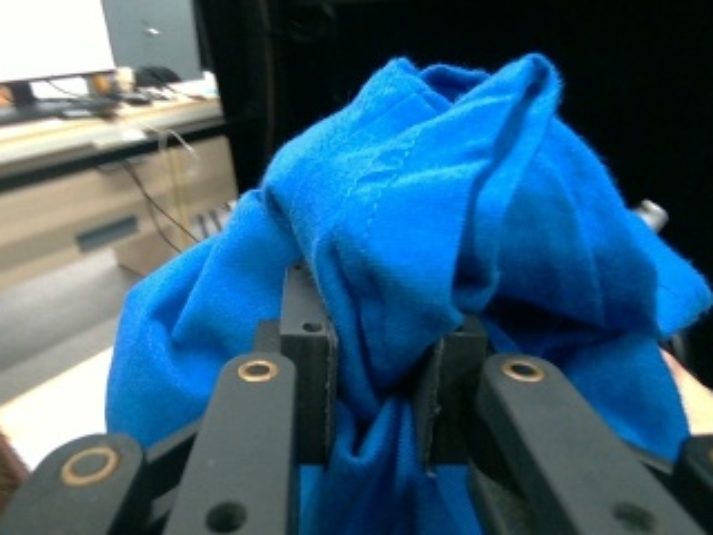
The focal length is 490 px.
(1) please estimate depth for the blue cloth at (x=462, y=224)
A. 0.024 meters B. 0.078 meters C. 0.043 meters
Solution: B.
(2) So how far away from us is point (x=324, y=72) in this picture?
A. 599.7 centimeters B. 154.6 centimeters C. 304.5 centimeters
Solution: B.
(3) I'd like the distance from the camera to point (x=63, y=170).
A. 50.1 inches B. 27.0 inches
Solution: A.
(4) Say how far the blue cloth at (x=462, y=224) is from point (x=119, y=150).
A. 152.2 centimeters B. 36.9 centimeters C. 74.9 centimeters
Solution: A.
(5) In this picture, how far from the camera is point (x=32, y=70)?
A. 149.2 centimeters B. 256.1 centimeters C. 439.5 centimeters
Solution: A.
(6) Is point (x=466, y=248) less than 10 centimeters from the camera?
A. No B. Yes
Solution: B.
